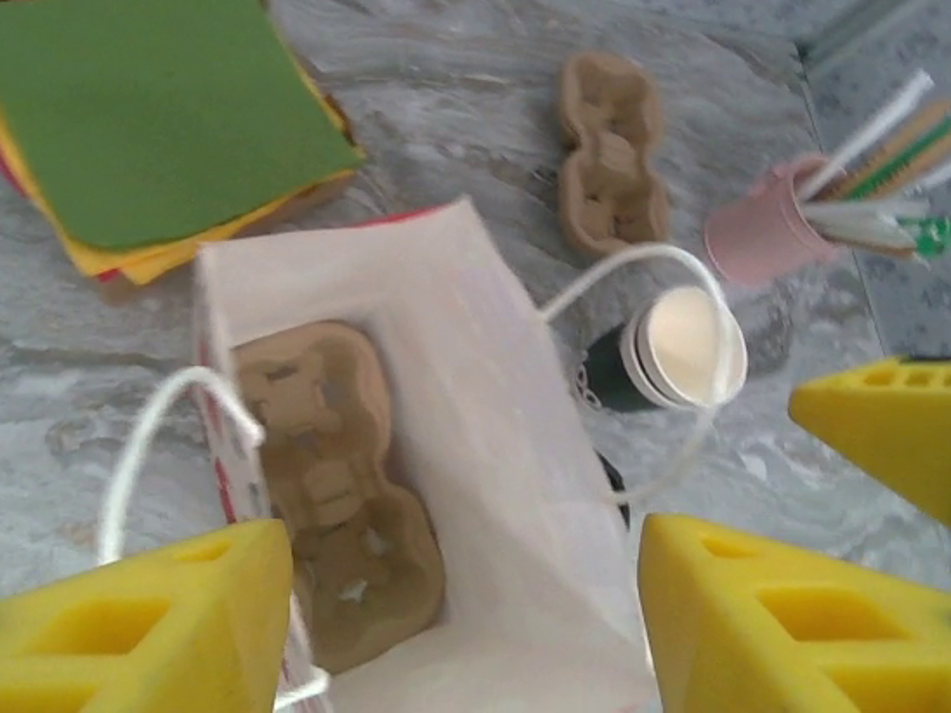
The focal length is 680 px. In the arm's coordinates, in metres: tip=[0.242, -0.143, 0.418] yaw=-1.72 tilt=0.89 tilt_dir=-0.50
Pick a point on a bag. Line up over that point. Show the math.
Bag: at (538, 630)
Where the gripper would land: (222, 561)
Gap right in the picture ~ 0.144 m
Gap up in the picture ~ -0.033 m
Picture right, in the arm's axes = (cos(yaw), sin(yaw)) = (cos(-1.72), sin(-1.72)) = (-0.149, -0.989)
Picture up, in the arm's axes = (-sin(yaw), cos(yaw)) = (0.989, -0.149)
Move = gap right * picture right + gap up * picture up = 0.144 * (-0.149, -0.989) + (-0.033) * (0.989, -0.149) = (-0.054, -0.137) m
Target = tip + move = (0.242, -0.143) + (-0.054, -0.137) = (0.188, -0.280) m
Distance to move = sqrt((-0.054)**2 + (-0.137)**2) = 0.147 m
Already lined up (within 0.02 m)? 0.147 >= 0.02, so no
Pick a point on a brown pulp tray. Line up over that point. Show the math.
Brown pulp tray: at (368, 566)
Where the gripper would land: (222, 561)
Gap right in the picture ~ 0.096 m
Gap up in the picture ~ -0.003 m
Picture right, in the arm's axes = (cos(yaw), sin(yaw)) = (cos(-1.72), sin(-1.72)) = (-0.149, -0.989)
Picture up, in the arm's axes = (-sin(yaw), cos(yaw)) = (0.989, -0.149)
Move = gap right * picture right + gap up * picture up = 0.096 * (-0.149, -0.989) + (-0.003) * (0.989, -0.149) = (-0.017, -0.094) m
Target = tip + move = (0.242, -0.143) + (-0.017, -0.094) = (0.225, -0.237) m
Distance to move = sqrt((-0.017)**2 + (-0.094)**2) = 0.096 m
Already lined up (within 0.02 m)? 0.096 >= 0.02, so no
